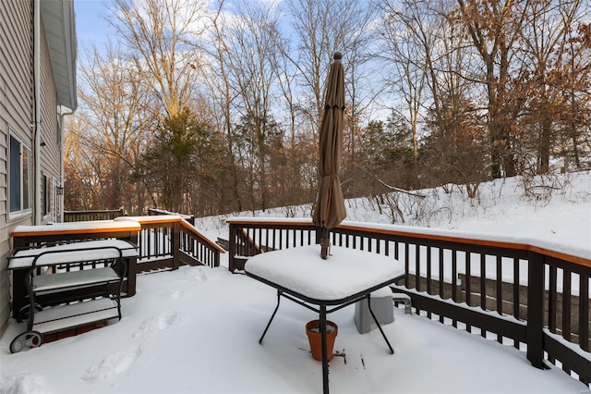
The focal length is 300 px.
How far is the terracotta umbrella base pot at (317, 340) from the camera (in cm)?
220.5
